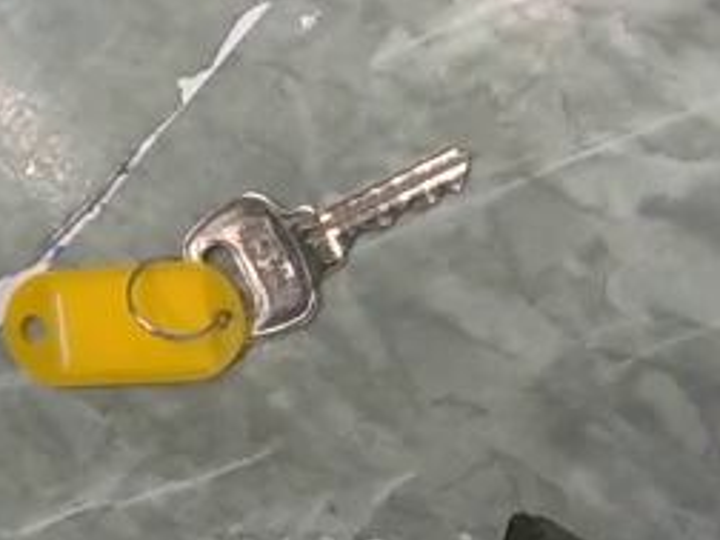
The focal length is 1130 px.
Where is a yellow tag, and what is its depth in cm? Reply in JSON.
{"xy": [164, 321], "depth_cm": 20.5}
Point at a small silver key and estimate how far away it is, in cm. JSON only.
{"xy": [278, 250], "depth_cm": 20.4}
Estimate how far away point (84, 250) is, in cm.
21.4
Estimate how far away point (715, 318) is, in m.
0.188
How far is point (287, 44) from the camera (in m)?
0.198
